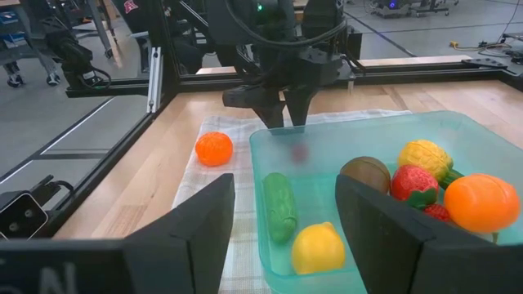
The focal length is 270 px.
[INFO] the orange at <213, 147> physical width: 5.1 cm.
[INFO] the green vegetable at <282, 219> grip opening: 2.8 cm.
[INFO] the lemon at <319, 248> distance from viewpoint: 20.6 cm.
